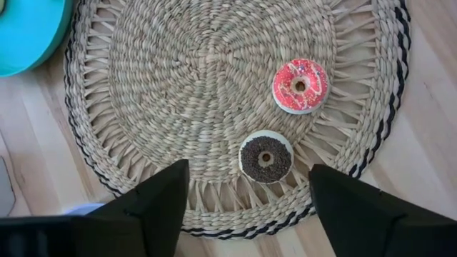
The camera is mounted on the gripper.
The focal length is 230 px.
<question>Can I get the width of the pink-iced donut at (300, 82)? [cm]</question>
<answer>4.7 centimeters.</answer>
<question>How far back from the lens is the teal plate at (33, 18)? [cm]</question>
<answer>30.2 centimeters.</answer>
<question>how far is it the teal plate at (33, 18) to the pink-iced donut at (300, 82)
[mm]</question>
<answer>352 millimeters.</answer>
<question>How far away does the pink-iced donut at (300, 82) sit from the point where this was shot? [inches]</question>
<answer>8.0 inches.</answer>
